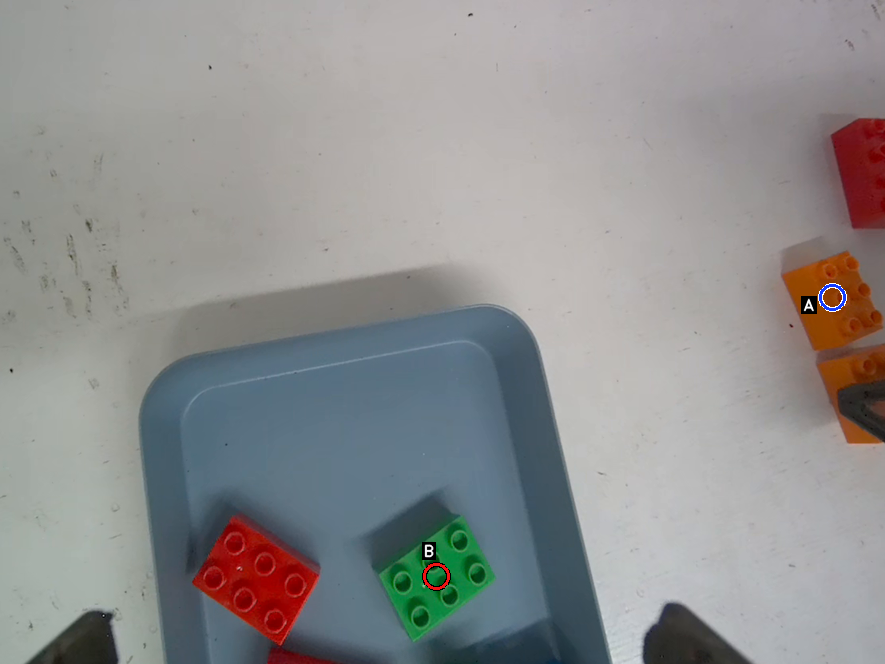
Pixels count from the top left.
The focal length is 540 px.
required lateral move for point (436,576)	right
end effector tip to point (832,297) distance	34.7 cm
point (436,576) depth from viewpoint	25.1 cm
